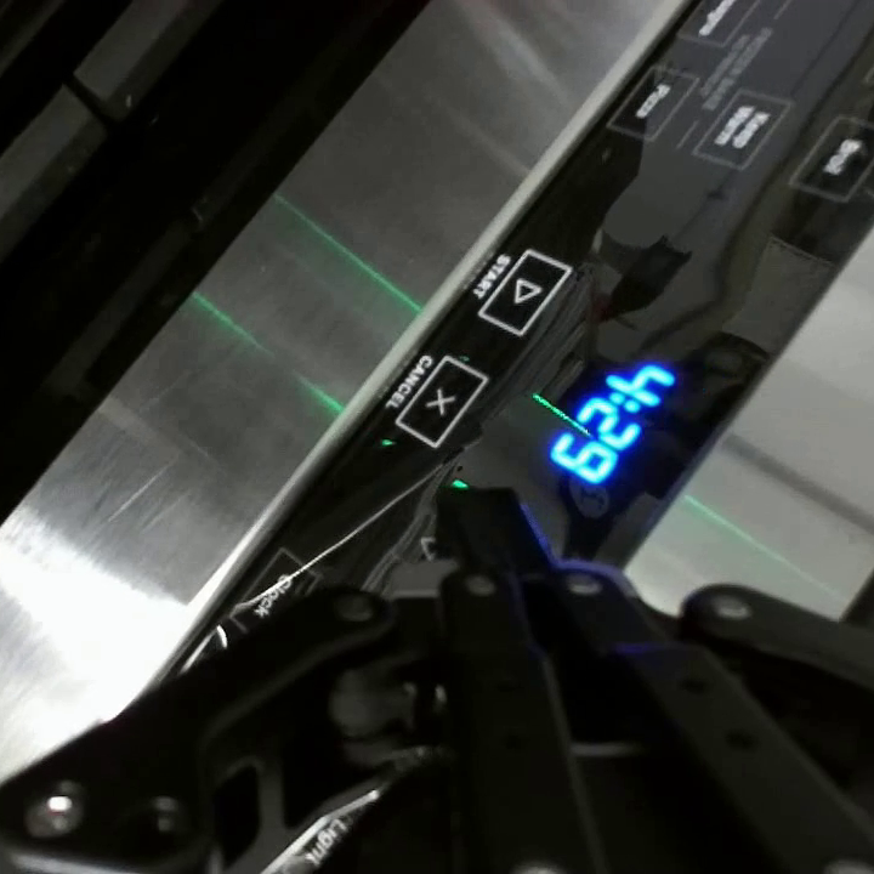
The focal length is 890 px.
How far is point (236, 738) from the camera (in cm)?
9.7
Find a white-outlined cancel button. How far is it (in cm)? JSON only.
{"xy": [442, 401], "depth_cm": 19.1}
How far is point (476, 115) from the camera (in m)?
0.215
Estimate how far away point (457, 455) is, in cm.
18.6
